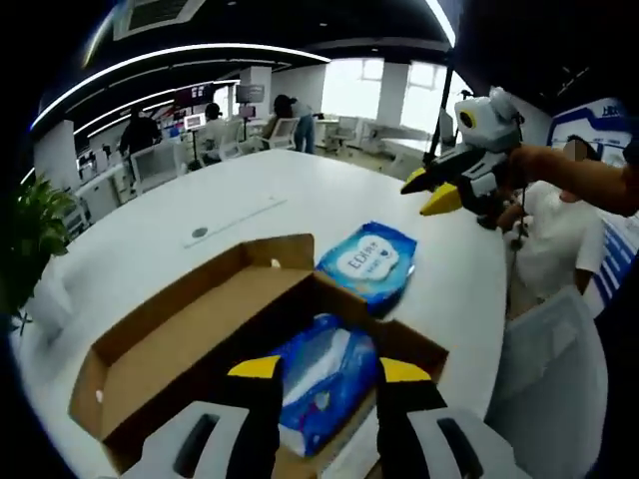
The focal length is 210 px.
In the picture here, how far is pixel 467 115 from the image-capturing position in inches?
6.43

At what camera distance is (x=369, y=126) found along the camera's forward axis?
3.782 m

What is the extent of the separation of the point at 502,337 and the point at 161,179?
223.6 cm

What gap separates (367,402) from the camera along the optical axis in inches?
7.41

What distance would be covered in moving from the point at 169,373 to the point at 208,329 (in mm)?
60

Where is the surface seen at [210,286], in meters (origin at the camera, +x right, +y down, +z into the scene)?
(-0.174, 0.035, 0.270)

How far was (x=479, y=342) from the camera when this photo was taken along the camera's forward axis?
0.248m

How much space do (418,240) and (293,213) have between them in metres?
0.294

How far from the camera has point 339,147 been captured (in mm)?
3981

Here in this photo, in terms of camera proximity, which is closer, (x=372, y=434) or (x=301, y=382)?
(x=372, y=434)

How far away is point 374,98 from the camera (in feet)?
11.313

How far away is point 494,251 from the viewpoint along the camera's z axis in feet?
1.462

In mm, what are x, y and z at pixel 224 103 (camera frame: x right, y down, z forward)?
(-2797, -4184, 3850)

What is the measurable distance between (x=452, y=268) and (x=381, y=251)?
172 mm

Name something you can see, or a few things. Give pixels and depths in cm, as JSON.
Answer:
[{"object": "white round table", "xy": [190, 215], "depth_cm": 46.0}, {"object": "open cardboard shoe box", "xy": [180, 344], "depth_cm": 15.4}]

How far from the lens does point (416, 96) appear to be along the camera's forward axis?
2.980 meters

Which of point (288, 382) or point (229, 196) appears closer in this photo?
point (288, 382)
